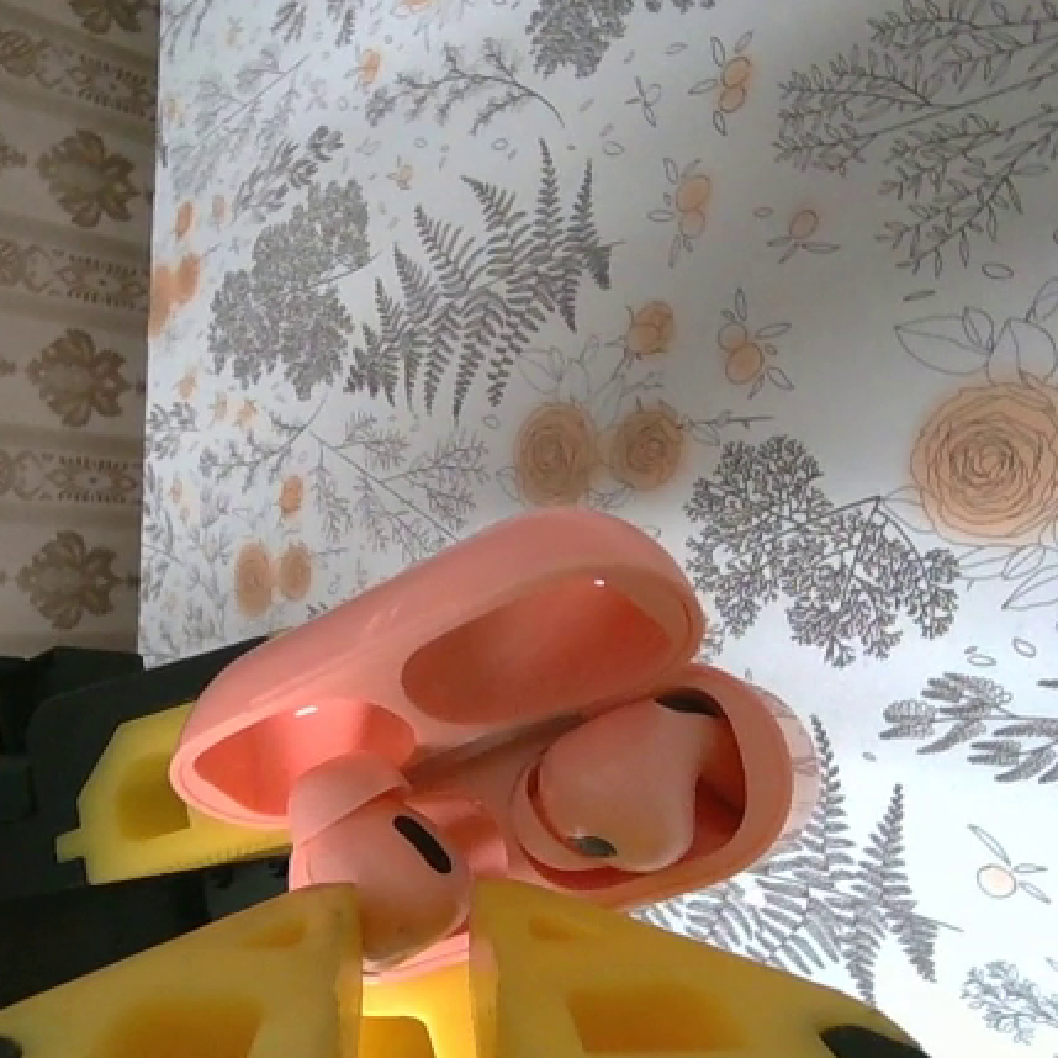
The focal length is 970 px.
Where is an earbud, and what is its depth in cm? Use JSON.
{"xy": [607, 797], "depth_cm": 8.8}
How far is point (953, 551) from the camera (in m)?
0.245
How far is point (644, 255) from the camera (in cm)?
32.4
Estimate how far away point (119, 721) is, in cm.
12.7
